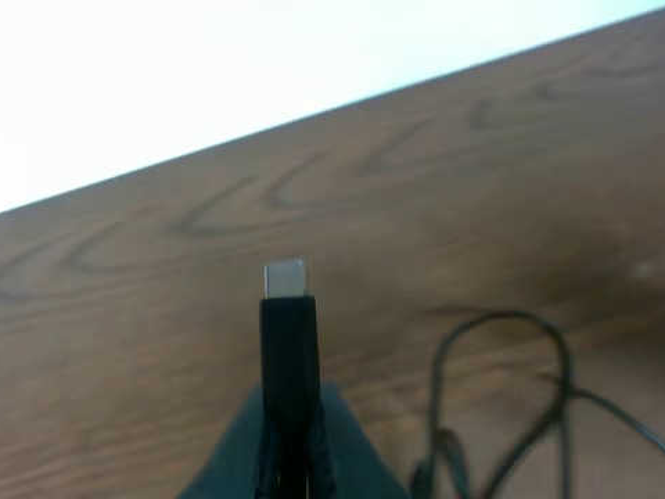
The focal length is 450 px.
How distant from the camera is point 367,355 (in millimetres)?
351

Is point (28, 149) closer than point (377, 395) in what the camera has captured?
No

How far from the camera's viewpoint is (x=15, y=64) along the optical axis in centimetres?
35.8

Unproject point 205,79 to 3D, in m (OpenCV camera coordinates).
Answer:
(-0.126, -0.169, 0.437)

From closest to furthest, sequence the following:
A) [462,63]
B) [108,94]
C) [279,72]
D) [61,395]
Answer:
1. [61,395]
2. [108,94]
3. [279,72]
4. [462,63]

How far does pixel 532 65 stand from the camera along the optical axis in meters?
0.557

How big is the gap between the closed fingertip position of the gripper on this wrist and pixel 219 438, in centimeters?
25.5

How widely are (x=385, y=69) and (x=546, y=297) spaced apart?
30.2 centimetres

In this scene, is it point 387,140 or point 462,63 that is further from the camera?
point 462,63

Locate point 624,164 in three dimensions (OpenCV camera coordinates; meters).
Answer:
(0.283, -0.083, 0.459)

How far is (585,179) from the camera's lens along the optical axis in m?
0.449

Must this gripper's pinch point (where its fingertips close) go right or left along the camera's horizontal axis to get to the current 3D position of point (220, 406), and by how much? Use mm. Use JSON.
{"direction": "left", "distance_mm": 75}

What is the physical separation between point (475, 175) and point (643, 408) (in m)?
0.237

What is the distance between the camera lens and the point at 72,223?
0.439m

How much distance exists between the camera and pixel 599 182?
0.446 metres

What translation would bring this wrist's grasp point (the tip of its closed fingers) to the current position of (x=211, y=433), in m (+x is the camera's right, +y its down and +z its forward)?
(-0.079, 0.099, 0.224)

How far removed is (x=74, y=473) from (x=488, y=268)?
1.175ft

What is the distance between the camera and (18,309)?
38.2 cm

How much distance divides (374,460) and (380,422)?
0.275 meters

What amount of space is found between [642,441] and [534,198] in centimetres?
21.5

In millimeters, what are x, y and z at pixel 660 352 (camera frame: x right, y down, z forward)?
(239, 76, 347)

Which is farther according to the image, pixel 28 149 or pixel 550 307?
pixel 28 149

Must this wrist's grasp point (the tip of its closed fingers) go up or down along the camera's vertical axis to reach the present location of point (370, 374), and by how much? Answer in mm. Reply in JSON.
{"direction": "down", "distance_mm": 61}

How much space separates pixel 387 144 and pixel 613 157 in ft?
0.724

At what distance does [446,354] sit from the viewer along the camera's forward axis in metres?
0.351

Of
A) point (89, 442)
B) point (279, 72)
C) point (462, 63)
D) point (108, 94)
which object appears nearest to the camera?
point (89, 442)

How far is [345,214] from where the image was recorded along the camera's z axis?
0.434 metres
